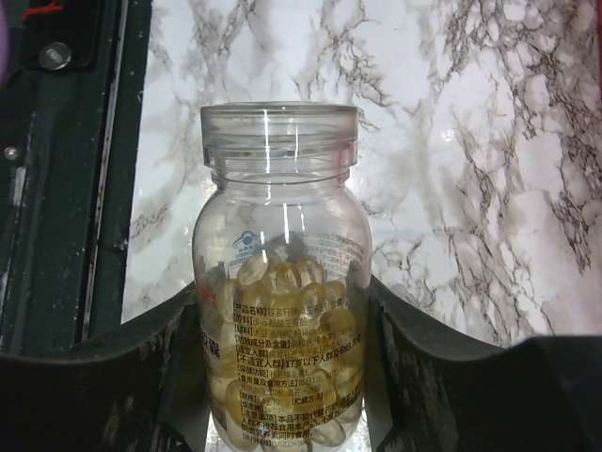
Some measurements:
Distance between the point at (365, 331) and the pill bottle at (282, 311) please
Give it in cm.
3.3cm
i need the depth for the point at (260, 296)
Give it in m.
0.090m
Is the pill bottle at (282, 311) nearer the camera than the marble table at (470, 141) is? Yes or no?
Yes
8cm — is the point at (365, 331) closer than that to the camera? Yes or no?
No
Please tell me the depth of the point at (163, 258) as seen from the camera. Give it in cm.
30.8cm
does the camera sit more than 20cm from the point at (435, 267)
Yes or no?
Yes
